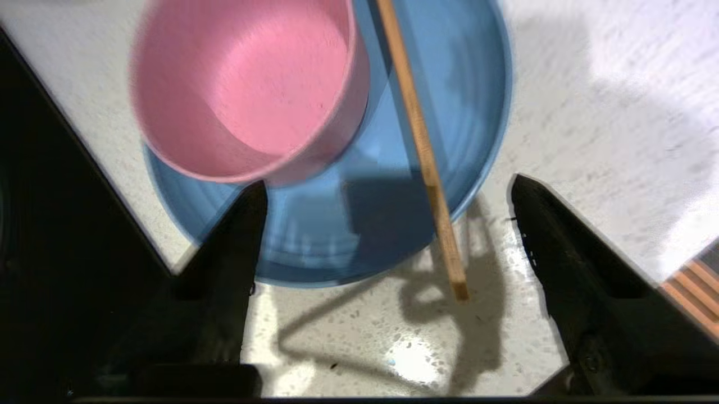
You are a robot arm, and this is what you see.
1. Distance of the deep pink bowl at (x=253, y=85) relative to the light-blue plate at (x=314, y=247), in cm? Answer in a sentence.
The distance of the light-blue plate at (x=314, y=247) from the deep pink bowl at (x=253, y=85) is about 10.5 centimetres.
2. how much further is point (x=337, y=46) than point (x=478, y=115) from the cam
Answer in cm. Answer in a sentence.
Seen from the camera, point (x=337, y=46) lies further off than point (x=478, y=115) by about 3.1 centimetres.
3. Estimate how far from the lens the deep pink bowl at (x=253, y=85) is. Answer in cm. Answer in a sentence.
From the viewpoint of this photo, the deep pink bowl at (x=253, y=85) is 21.9 centimetres away.
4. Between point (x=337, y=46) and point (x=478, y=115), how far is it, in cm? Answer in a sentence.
The real-world distance between point (x=478, y=115) and point (x=337, y=46) is approximately 8.9 centimetres.
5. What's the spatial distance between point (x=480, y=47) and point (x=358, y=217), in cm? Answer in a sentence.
The 3D distance between point (x=480, y=47) and point (x=358, y=217) comes to 10.3 centimetres.
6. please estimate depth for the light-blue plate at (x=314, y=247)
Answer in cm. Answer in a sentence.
From the lens, the light-blue plate at (x=314, y=247) is about 19.7 centimetres away.
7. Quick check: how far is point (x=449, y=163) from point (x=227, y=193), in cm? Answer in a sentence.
Going straight from point (x=449, y=163) to point (x=227, y=193) covers 12.6 centimetres.
